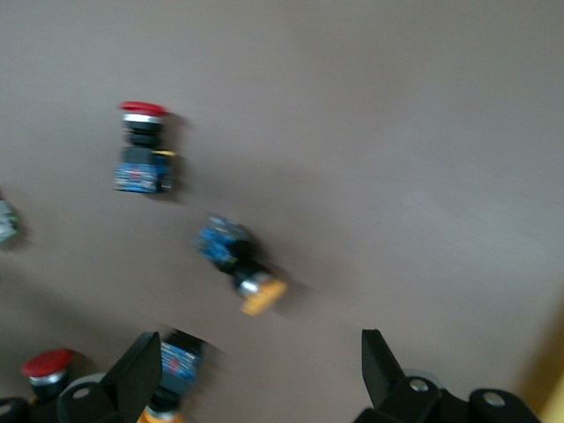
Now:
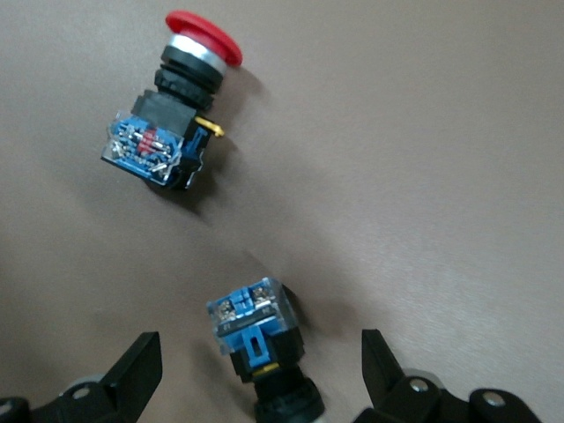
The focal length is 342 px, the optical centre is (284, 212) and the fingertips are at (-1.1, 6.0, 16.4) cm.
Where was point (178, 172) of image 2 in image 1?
[159, 183]
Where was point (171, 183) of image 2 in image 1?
[157, 190]
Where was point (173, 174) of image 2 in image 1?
[157, 185]
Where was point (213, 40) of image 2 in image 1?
[149, 110]
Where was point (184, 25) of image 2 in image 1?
[133, 108]
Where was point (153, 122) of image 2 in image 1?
[135, 162]
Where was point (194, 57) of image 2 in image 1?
[143, 122]
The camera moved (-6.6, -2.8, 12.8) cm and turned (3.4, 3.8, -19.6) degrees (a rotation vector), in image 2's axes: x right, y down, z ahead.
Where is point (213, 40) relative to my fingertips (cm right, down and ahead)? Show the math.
Match in image 1: (149, 110)
Lens distortion: small
Without the rotation = (149, 110) rotated by (-3.4, -3.8, 19.6) degrees = (165, 86)
Shift in x = 165 - 213 = -48 px
Pixels from centre = 165 - 284 = -119 px
Depth = (focal length · move right - pixels from centre · move ahead) / shift = (342 · (-6.6) - (-119) · 12.8) / (-48) = (-2257.2 - (-1523.2)) / (-48) = -734 / (-48) = 15.3 cm
Right of the camera ≈ -3.2 cm
Down from the camera ≈ -7.8 cm
Offset = (right, down, depth) - fingertips = (-3.2, -7.8, 15.3) - (-1.1, 6.0, 16.4) = (-2.1, -13.8, -1.1) cm
If I closed now, would that point be between the fingertips? no
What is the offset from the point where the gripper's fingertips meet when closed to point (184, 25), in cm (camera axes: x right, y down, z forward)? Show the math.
Match in image 1: (133, 108)
Lens distortion: small
Without the rotation = (133, 108) rotated by (-3.4, -3.8, 19.6) degrees = (150, 78)
Shift in y = 78 - 25 = 53 px
Pixels from centre = 78 - 212 = -134 px
Depth = (focal length · move down - pixels from centre · move ahead) / shift = (342 · (-2.8) - (-134) · 12.8) / 53 = (-957.6 - (-1715.2)) / 53 = 757.6 / 53 = 14.3 cm
Right of the camera = (x - centre x) · depth / focal length = (184 - 284) · 14.3 / 342 = -4.2 cm
Down from the camera = (y - centre y) · depth / focal length = (25 - 212) · 14.3 / 342 = -7.8 cm
Offset = (right, down, depth) - fingertips = (-4.2, -7.8, 14.3) - (-1.1, 6.0, 16.4) = (-3.1, -13.8, -2.1) cm
If I closed now, would that point be between the fingertips? no
